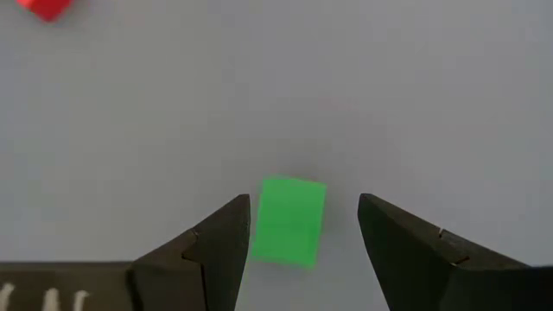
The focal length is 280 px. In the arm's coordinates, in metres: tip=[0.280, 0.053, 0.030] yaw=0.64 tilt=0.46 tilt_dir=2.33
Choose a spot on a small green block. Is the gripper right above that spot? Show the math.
Small green block: pixel (289, 220)
Spot straight below the gripper: (305, 204)
Offset right in the image ≈ -0.006 m
Offset up in the image ≈ -0.007 m
Image right, in the arm's axes = (cos(yaw), sin(yaw)) = (cos(0.64), sin(0.64)) = (0.802, 0.597)
Image up, in the arm's axes = (-sin(yaw), cos(yaw)) = (-0.597, 0.802)
Move = offset right × image right + offset up × image up = -0.006 × (0.802, 0.597) + (-0.007) × (-0.597, 0.802) = (-0.001, -0.009) m
Goal = tip + move = (0.280, 0.053) + (-0.001, -0.009) = (0.279, 0.044) m
Length of the move = √((-0.001)² + (-0.009)²) = 0.009 m
Lined up (within 0.02 m)? 0.009 < 0.02, so yes
